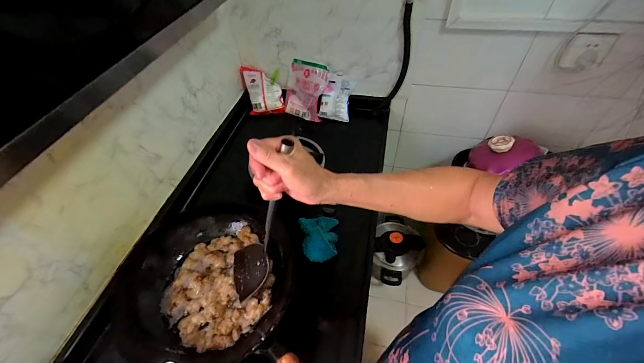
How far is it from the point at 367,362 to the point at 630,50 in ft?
4.760

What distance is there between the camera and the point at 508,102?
3.228ft

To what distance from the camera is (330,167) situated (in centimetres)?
130.4

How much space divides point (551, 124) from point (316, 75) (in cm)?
88.2

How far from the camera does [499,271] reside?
22.8 cm

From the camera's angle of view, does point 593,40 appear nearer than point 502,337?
No

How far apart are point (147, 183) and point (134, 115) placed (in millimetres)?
166

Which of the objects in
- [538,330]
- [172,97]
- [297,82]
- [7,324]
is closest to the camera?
[538,330]

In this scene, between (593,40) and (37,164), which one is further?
(593,40)

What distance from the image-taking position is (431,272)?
56.33 inches

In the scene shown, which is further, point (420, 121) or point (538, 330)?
point (420, 121)

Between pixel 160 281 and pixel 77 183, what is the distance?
0.247 metres

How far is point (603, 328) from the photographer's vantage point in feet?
0.515

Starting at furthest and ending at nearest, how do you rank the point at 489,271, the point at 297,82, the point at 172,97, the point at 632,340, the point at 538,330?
the point at 297,82
the point at 172,97
the point at 489,271
the point at 538,330
the point at 632,340

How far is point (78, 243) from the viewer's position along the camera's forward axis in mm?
541

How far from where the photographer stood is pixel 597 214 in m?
0.204

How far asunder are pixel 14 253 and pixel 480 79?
126.8 centimetres

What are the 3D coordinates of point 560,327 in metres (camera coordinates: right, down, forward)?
(0.147, 0.090, 0.173)

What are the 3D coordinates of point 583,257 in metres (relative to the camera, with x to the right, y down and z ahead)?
(0.177, 0.051, 0.190)

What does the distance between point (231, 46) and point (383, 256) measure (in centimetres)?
110.3

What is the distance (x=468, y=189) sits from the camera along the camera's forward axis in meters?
0.386

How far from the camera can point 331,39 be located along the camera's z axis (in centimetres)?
96.0

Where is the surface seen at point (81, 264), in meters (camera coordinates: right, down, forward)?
(-0.482, 0.166, 0.560)
